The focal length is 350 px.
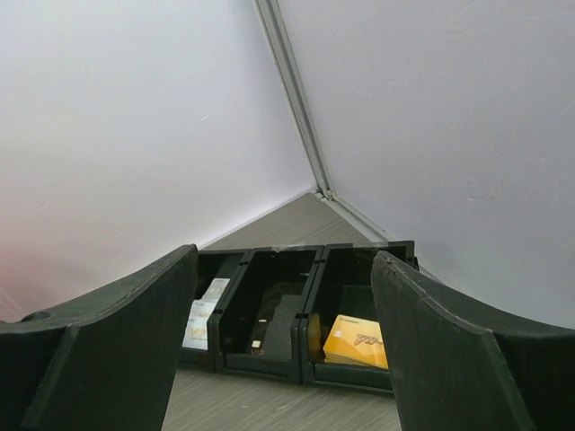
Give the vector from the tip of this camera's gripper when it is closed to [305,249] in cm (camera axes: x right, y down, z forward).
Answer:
(2.6, 3.0, 35.2)

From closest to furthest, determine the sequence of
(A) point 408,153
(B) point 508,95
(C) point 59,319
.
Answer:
(C) point 59,319
(B) point 508,95
(A) point 408,153

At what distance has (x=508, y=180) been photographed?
319 mm

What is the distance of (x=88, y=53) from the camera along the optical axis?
1.847 ft

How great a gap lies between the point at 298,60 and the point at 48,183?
1.636 feet

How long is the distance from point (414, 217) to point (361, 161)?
0.138 metres

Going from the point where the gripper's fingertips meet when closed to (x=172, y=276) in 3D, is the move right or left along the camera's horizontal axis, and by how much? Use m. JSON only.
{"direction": "left", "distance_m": 0.037}

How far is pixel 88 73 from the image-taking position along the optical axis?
0.574m

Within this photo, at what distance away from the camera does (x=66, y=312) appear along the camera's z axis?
0.259 feet

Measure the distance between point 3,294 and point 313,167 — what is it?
666mm

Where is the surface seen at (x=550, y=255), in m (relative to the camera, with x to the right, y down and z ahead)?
(0.236, 0.036, 0.314)

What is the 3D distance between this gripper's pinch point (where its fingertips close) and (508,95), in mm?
249

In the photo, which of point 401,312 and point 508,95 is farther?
point 508,95

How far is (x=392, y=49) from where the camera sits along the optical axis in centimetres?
38.5

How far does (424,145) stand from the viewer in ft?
1.347

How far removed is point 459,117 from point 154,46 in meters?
0.506

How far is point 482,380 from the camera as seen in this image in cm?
6.6

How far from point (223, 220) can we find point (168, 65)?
12.78 inches

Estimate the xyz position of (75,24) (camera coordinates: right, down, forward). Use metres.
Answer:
(-0.332, -0.297, 0.542)

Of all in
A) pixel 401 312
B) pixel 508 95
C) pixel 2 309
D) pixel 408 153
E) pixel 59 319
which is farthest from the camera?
pixel 2 309

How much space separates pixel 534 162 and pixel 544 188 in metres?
0.023

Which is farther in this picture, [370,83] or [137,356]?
[370,83]

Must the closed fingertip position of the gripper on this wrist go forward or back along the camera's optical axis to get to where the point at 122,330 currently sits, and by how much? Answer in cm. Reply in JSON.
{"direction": "back", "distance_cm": 6.4}

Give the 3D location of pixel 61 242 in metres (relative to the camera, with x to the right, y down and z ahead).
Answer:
(-0.435, 0.053, 0.668)

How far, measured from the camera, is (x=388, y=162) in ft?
1.662

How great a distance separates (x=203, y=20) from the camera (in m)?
0.603

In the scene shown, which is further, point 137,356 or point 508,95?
point 508,95
